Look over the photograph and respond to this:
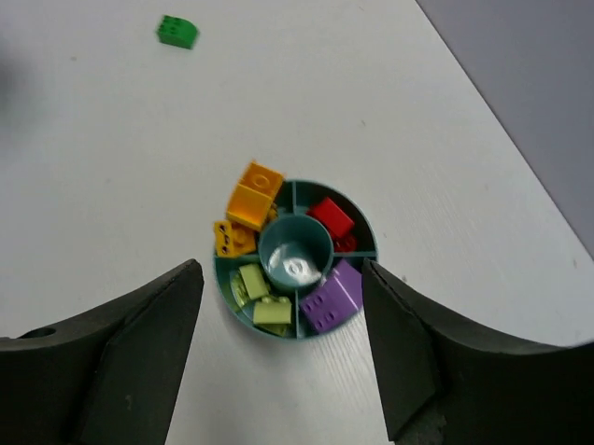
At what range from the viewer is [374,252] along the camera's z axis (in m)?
0.331

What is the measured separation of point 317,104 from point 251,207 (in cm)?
24.3

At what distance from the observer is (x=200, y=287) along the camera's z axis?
0.151m

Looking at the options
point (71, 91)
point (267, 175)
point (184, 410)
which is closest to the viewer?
point (267, 175)

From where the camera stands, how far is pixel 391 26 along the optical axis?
530 millimetres

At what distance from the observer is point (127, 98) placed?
488 millimetres

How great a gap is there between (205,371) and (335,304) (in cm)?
18.6

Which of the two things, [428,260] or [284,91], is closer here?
[428,260]

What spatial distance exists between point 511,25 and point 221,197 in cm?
39.3

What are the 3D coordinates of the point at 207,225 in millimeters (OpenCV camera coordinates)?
(-106, 3, 435)

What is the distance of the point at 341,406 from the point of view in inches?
14.88

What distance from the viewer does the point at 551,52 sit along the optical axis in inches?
15.28

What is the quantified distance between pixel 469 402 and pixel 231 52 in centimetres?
53.9

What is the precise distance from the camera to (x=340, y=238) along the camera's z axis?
0.330 m

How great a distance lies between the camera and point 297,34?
1.716ft

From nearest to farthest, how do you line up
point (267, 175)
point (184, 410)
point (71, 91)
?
point (267, 175)
point (184, 410)
point (71, 91)

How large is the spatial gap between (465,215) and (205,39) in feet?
1.398

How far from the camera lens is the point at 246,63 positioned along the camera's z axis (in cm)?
50.7

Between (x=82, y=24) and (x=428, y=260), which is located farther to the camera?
(x=82, y=24)

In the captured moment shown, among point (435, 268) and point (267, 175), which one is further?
point (435, 268)

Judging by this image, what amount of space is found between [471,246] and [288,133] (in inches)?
10.43

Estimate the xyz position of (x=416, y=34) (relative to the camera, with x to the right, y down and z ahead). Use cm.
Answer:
(17.1, -27.0, 52.6)

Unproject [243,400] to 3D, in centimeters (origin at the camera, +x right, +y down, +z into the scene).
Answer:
(-5.6, 18.7, 37.8)
